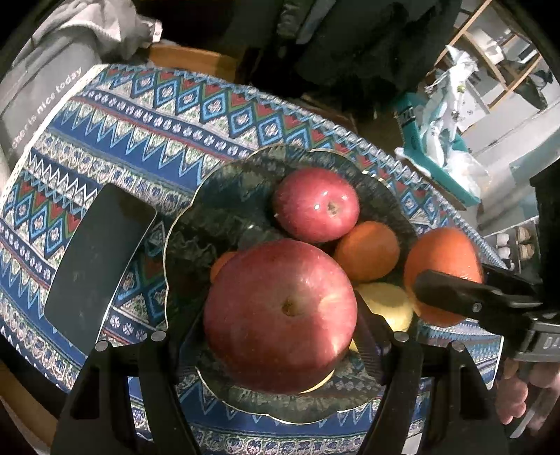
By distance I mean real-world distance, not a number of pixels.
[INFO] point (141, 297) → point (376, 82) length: 61.4 centimeters
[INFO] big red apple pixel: (280, 315)
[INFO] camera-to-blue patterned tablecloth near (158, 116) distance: 18.9 centimeters
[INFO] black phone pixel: (98, 259)
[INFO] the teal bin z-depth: 40.1 centimeters
